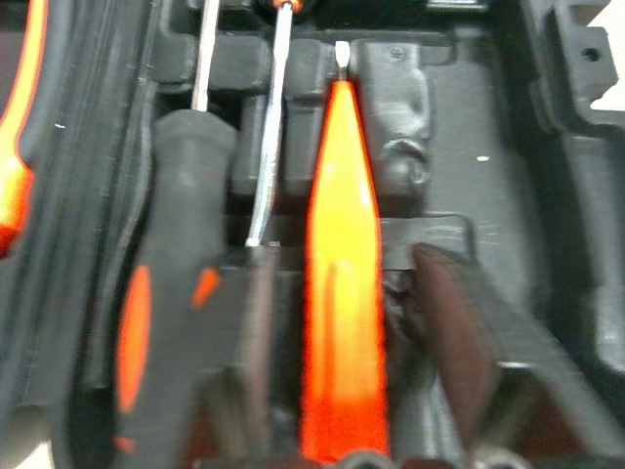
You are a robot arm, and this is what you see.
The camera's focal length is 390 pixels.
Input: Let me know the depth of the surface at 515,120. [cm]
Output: Approx. 12.2 cm
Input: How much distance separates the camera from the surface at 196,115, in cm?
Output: Approx. 10.5 cm
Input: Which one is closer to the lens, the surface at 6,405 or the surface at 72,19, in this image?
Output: The surface at 6,405
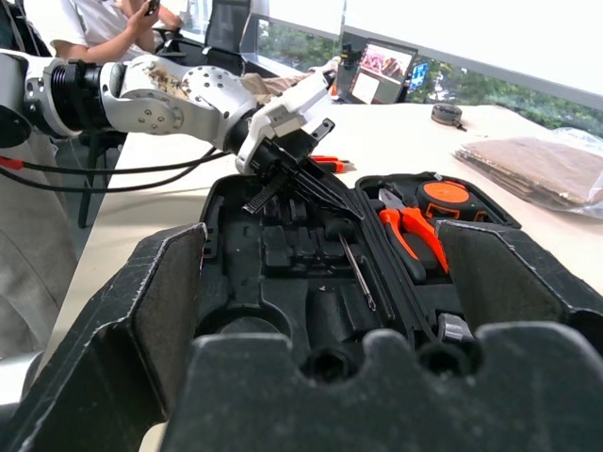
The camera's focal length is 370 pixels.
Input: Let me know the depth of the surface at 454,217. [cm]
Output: Approx. 36.5 cm
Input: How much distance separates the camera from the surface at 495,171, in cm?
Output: Approx. 49.2 cm
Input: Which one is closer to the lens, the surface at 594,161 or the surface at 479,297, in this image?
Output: The surface at 479,297
